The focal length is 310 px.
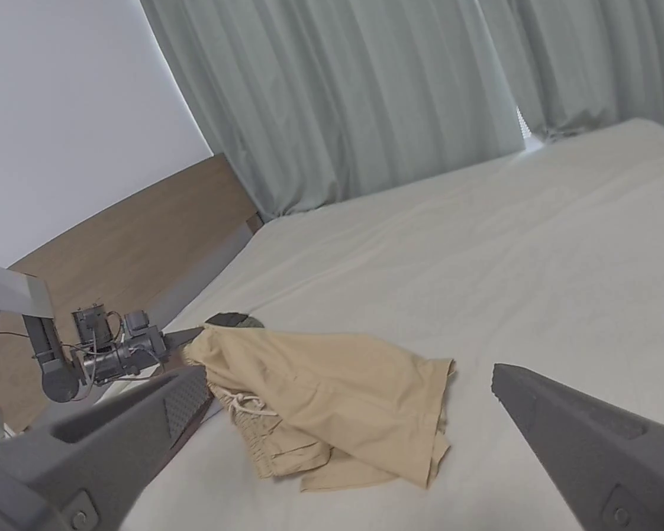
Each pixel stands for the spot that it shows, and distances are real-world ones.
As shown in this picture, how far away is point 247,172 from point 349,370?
140.7 centimetres

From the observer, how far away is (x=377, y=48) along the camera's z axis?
3.472 feet

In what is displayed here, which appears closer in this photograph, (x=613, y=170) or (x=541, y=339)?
(x=541, y=339)

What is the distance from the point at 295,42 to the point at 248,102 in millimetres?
400

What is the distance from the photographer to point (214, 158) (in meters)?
1.519

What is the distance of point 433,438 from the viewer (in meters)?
0.383

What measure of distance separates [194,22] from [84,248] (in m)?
1.175

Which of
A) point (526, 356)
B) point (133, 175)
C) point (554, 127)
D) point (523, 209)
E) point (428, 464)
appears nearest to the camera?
point (428, 464)

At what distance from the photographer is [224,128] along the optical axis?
1496mm

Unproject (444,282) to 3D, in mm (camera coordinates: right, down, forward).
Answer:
(252, 42, 672)

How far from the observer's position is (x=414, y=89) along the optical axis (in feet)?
3.724

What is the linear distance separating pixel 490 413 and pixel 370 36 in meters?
1.316

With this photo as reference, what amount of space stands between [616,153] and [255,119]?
1.576 m

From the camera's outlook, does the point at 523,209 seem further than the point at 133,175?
No

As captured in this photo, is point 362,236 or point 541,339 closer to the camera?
point 541,339

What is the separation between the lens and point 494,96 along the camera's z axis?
1029mm

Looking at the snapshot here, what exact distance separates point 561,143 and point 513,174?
1.068ft

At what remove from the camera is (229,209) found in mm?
1556

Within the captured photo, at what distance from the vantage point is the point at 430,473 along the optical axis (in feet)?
1.180

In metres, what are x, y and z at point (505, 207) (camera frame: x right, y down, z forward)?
(0.509, -0.158, 0.811)

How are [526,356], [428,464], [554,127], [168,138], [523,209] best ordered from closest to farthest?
1. [428,464]
2. [526,356]
3. [523,209]
4. [554,127]
5. [168,138]

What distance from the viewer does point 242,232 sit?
63.39 inches

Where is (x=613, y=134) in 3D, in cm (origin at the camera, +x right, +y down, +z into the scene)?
(109.6, -46.4, 83.3)
